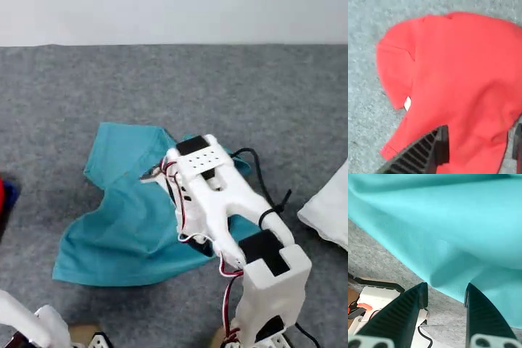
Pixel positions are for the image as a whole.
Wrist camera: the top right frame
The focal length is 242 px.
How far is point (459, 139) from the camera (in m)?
0.287
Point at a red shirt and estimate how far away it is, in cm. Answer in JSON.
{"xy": [463, 80], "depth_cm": 26.5}
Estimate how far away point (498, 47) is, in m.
0.267
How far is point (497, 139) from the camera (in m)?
0.290
